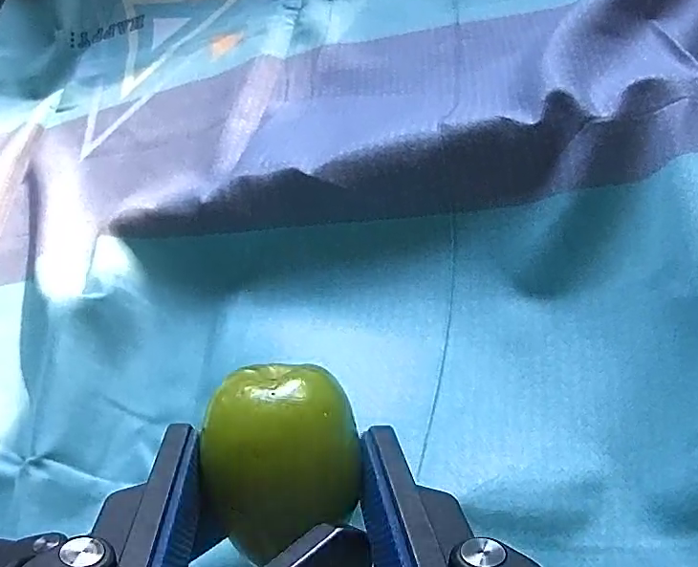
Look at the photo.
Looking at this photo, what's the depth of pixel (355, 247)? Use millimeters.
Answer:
258 millimeters, roughly.
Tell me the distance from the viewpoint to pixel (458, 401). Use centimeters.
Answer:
It's about 21.0 centimeters away.
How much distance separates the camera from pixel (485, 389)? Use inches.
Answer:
8.2 inches.
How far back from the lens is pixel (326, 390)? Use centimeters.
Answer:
That's 11.2 centimeters.
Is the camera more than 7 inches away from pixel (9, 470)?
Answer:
Yes
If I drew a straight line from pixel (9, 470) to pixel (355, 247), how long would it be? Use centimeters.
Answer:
Close to 21.5 centimeters.
